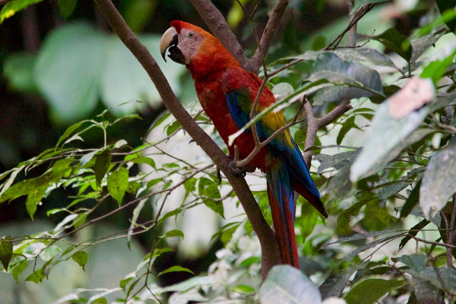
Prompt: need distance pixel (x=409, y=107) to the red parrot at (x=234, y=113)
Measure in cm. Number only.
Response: 90.8

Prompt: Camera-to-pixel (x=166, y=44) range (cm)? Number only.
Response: 206.7

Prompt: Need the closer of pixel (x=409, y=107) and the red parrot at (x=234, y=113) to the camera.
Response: pixel (x=409, y=107)

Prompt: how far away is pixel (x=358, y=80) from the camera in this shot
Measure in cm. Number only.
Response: 112.0

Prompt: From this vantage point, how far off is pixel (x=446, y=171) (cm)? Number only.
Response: 108.0

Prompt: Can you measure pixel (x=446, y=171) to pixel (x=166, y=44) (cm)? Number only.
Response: 119.4

